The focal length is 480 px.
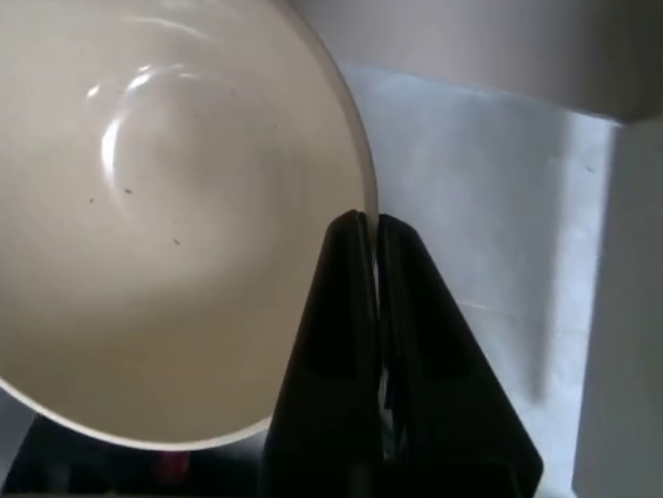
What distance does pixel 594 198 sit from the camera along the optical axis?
0.623 m

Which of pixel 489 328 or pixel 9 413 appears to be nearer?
pixel 9 413

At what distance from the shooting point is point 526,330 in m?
0.662

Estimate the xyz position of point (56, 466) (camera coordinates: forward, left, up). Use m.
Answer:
(0.462, 0.261, -0.207)

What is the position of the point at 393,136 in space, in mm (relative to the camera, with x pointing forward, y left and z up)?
(619, -81, 145)

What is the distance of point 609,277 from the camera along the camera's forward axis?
485mm

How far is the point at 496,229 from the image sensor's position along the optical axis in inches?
25.09

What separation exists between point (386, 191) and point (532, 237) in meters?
0.204

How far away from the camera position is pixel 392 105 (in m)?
0.612

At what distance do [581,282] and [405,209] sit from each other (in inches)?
10.14

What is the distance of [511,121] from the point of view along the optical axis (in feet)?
1.995

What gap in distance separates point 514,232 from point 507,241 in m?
0.015

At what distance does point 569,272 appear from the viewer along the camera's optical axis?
643 millimetres

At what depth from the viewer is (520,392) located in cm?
68.5

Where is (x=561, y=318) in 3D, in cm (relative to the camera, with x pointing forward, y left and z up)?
(65.6, -31.6, -9.5)

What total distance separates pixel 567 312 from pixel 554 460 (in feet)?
0.741

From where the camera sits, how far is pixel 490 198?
24.78 inches

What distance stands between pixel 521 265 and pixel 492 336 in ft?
0.347

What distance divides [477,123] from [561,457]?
496 mm
